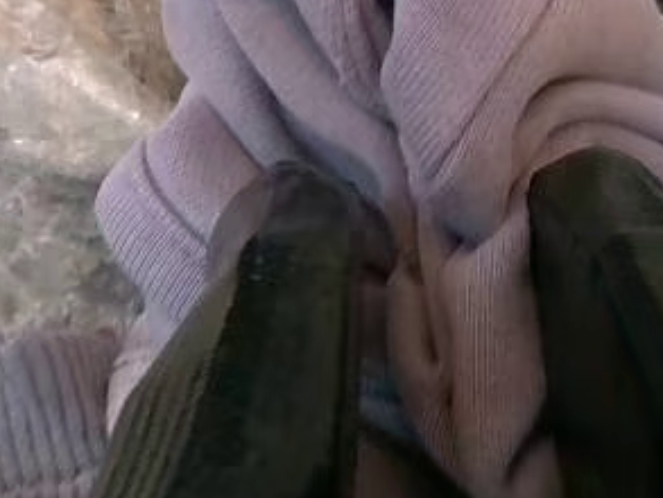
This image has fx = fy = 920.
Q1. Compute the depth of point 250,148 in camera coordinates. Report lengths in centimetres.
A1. 10.2 cm

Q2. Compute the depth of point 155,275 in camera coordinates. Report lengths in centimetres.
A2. 10.2 cm

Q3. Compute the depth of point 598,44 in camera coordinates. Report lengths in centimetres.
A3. 9.8 cm

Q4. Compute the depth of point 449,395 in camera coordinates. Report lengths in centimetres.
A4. 8.9 cm

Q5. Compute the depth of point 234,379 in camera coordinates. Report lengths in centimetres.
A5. 6.7 cm

